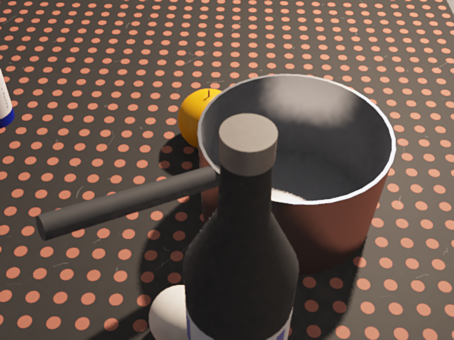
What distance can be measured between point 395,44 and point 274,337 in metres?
0.66

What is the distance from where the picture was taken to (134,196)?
0.49 metres

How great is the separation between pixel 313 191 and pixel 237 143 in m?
0.40

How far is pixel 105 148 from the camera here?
0.72 meters

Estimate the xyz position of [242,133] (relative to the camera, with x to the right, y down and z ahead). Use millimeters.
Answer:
(8, -19, 289)

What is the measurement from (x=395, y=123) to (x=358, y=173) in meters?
0.14

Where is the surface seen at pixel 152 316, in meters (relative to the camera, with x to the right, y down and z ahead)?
(-0.066, 0.131, 0.502)

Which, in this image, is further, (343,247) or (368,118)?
(368,118)

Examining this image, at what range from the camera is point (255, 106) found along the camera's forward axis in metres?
0.67

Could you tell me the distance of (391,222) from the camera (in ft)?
2.11

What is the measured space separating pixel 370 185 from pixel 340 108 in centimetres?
15.4

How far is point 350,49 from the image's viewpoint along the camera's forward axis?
89.5cm

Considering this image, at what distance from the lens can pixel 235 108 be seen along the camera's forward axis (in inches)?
25.64

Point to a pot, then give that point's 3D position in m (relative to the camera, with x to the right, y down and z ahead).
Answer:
(307, 166), at (0.099, -0.004, 0.698)

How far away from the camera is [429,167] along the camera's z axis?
2.319 ft

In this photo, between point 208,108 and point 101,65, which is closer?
point 208,108

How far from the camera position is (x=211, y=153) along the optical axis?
651mm

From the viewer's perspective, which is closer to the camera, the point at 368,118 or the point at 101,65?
the point at 368,118
